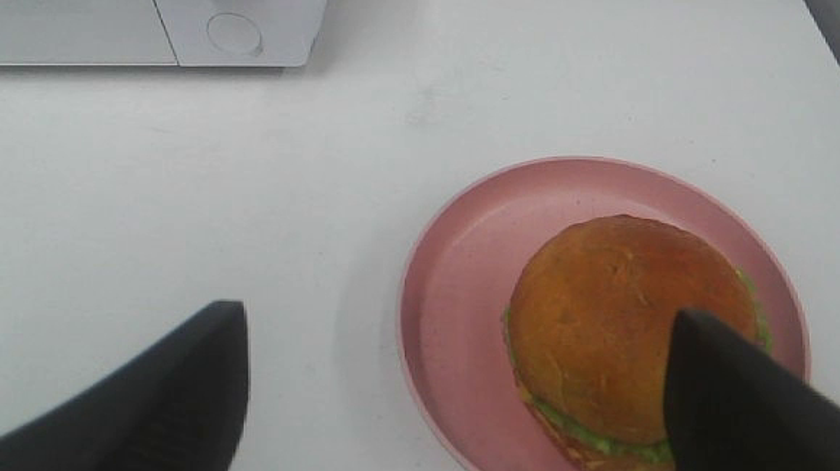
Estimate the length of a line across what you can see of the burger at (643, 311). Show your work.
Real size ~ 11.1 cm
Opposite edges: (548, 434), (700, 239)
Size in the image = sqrt((700 - 548)**2 + (434 - 239)**2) = 247 px
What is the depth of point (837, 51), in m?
0.645
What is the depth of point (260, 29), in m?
0.501
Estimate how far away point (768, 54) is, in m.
0.554
